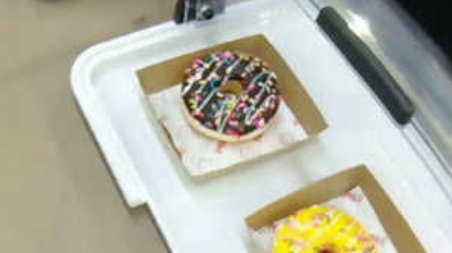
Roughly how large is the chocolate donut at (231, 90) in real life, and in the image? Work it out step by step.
Actual size ≈ 9.1 cm
Edges: (182, 96), (280, 96)
Apparent size = 280 − 182 = 98 px
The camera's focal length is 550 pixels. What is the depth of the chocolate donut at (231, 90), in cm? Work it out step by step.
Depth = focal length × actual size / apparent size = 550 × 9.1 / 98 = 51.1 cm
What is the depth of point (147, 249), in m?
0.470
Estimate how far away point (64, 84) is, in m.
0.556
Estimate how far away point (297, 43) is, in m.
0.575
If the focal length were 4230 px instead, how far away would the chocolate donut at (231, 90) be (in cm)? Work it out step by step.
Depth = focal length × actual size / apparent size = 4230 × 9.1 / 98 = 392.8 cm
